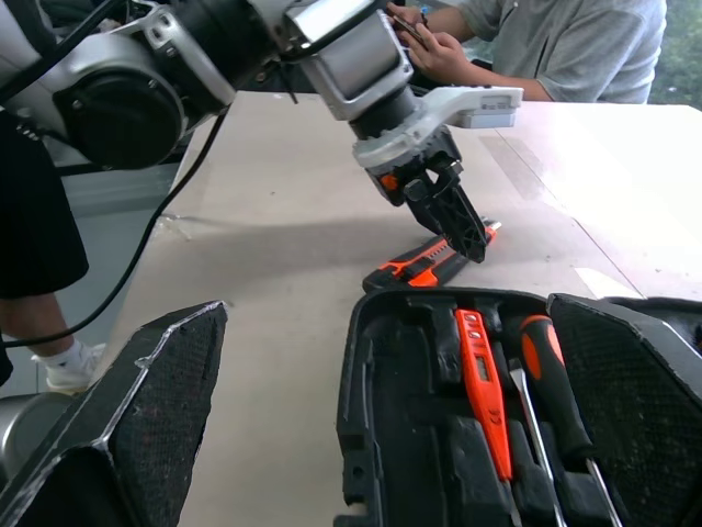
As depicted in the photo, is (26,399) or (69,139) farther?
(26,399)

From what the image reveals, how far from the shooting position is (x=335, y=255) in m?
0.33

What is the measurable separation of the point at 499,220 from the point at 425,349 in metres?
0.17

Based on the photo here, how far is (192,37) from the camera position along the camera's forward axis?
23.5cm

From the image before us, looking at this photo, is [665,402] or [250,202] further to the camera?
[250,202]

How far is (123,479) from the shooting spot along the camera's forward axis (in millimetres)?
58

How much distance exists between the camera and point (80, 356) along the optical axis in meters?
0.97

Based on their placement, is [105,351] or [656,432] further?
[105,351]

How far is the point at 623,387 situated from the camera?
2.86 inches

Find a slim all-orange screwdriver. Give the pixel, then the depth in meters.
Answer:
(483, 384), 0.219 meters

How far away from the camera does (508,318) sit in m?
0.26

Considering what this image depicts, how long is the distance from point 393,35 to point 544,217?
0.714 ft

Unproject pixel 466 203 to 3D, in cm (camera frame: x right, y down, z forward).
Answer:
(8.2, -4.0, 29.5)

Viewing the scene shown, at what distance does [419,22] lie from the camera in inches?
35.34

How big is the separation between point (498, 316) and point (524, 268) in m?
0.09

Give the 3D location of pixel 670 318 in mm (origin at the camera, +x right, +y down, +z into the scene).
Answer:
(190, 33, 252)

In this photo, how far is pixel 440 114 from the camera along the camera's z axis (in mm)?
277

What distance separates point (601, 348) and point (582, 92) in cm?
95.9
